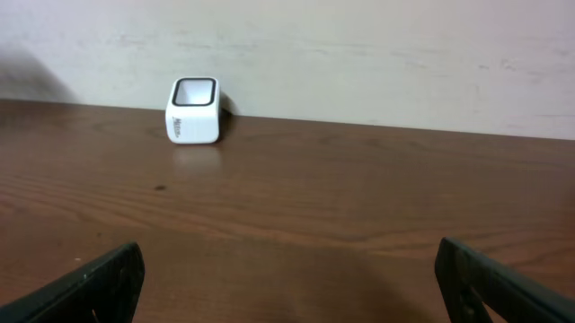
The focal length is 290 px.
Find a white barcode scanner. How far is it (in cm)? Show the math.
Position in the image: (192, 109)
Opposite edges: (166, 110), (219, 110)
Size in the image = 219 - 166 = 53 px
Actual size ≈ 8.7 cm
Distance = focal length × actual size / size in the image = 290 × 8.7 / 53 = 47.6 cm
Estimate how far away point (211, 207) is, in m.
0.365
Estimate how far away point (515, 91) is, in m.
0.532
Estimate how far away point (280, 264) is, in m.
0.293
